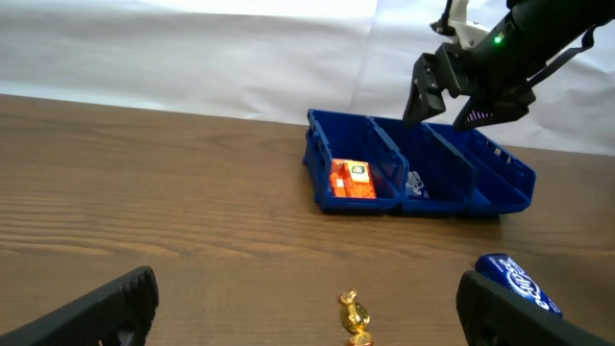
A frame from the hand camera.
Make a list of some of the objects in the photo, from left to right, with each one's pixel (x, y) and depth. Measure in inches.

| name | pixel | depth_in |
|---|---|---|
| orange box | [348, 178] | 16.1 |
| gold wrapped candy | [356, 318] | 10.6 |
| blue snack package | [415, 187] | 18.0 |
| blue plastic bin | [424, 168] | 19.1 |
| blue snack package | [501, 268] | 12.9 |

